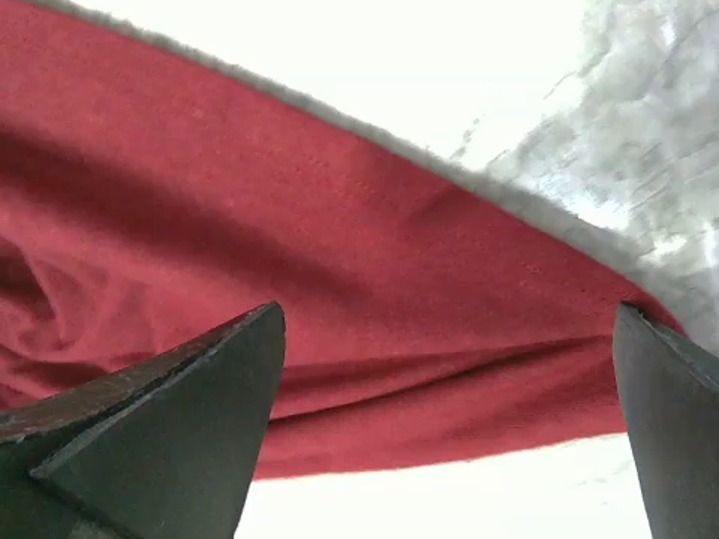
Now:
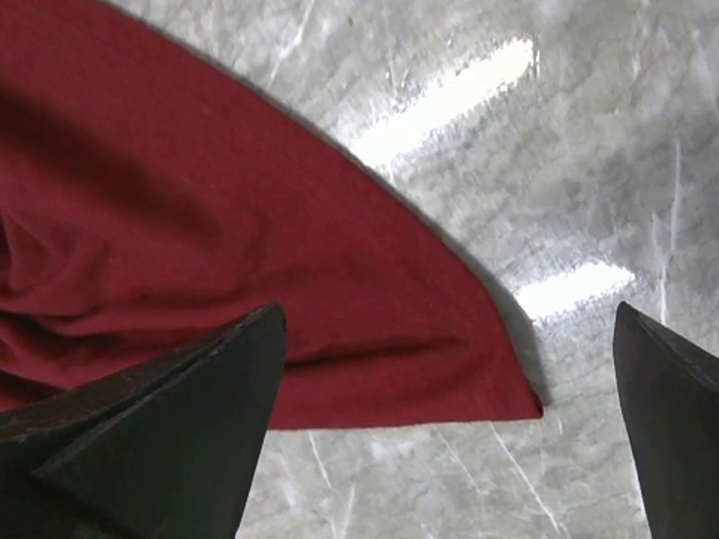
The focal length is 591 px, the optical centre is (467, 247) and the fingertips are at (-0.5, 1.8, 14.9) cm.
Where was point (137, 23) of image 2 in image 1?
[98, 27]
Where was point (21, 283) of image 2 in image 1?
[68, 331]
